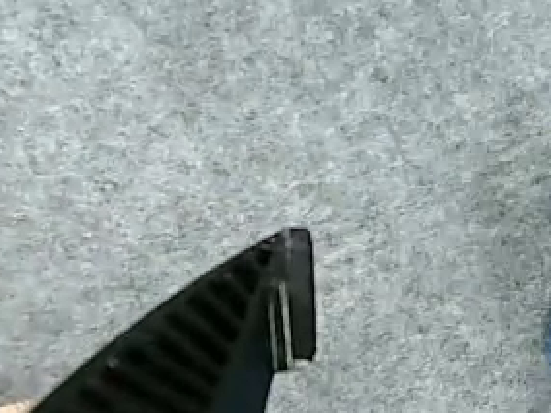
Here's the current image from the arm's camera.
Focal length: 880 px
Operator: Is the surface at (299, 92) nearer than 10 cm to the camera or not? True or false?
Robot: false
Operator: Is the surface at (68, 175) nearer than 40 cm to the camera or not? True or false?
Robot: true
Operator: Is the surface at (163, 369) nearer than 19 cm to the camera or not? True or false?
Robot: true
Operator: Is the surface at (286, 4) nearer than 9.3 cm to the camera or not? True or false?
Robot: false
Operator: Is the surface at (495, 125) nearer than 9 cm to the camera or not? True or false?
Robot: false
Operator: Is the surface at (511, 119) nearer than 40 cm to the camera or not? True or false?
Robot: true
